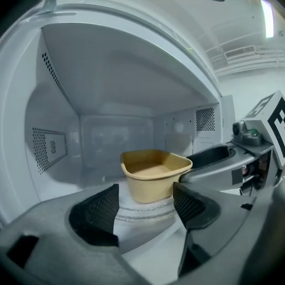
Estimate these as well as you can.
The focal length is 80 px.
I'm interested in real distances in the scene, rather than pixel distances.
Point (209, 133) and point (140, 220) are twenty-two centimetres apart.
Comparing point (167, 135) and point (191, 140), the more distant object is point (167, 135).
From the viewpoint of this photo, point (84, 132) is twenty-three centimetres away.
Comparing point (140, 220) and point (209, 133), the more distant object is point (209, 133).
